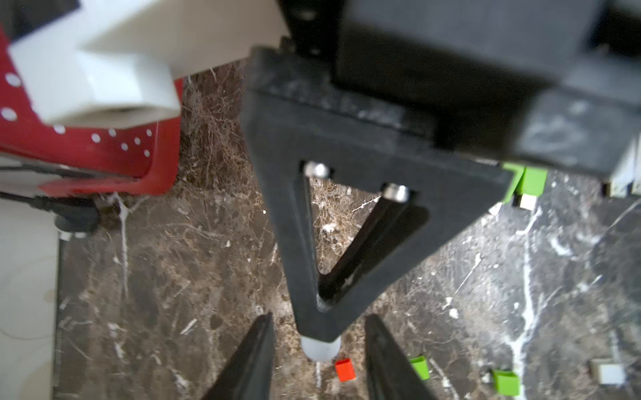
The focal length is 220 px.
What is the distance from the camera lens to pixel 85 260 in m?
0.296

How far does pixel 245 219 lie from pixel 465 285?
0.245 meters

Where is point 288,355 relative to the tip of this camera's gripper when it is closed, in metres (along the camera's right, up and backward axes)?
(-0.032, -0.111, -0.153)

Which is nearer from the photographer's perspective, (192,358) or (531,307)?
(531,307)

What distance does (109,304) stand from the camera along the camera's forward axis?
28.6 centimetres

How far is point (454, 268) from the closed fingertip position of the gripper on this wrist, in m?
0.192

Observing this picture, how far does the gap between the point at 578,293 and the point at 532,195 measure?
9.6 cm

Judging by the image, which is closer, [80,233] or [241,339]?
[241,339]

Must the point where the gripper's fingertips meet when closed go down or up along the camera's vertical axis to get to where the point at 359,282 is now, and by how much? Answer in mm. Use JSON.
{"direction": "up", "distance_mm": 25}

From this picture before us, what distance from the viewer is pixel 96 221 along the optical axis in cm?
28.5

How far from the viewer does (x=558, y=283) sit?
8.42 inches

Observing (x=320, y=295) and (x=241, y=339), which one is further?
(x=241, y=339)

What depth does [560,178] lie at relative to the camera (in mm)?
218

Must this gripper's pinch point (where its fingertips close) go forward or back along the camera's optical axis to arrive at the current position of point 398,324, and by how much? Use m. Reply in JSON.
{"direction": "forward", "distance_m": 0.138}

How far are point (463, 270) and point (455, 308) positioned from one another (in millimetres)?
37

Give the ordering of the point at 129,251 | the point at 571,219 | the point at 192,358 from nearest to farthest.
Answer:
1. the point at 571,219
2. the point at 192,358
3. the point at 129,251

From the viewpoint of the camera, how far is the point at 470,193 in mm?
55

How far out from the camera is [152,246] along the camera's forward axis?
0.282 metres

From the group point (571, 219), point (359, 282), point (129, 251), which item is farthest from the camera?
point (129, 251)

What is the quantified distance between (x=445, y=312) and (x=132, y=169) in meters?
0.346

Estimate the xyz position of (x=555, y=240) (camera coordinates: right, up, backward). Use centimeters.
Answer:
(23.0, -3.6, -21.6)

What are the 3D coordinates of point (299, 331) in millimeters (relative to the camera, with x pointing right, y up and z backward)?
(-7, -48, -87)

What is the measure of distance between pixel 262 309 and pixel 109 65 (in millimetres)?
246

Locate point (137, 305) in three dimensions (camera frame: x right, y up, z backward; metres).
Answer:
(-0.225, -0.124, -0.280)

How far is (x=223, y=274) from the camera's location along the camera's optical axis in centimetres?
26.5

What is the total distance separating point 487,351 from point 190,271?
1.084 feet

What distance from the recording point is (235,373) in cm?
6.5
